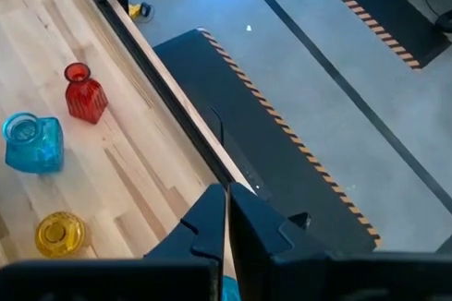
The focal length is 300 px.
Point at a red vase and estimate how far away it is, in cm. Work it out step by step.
Pixel: (87, 102)
Edges: (65, 94), (103, 92)
Apparent span = √((103 − 65)² + (94 − 92)²) = 38 px
Actual span ≈ 5.8 cm
Distance = focal length × actual span ÷ apparent span = 300 × 5.8 ÷ 38 = 45.8 cm
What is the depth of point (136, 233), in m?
0.476
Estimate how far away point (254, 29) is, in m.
1.841
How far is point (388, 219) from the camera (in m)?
1.524
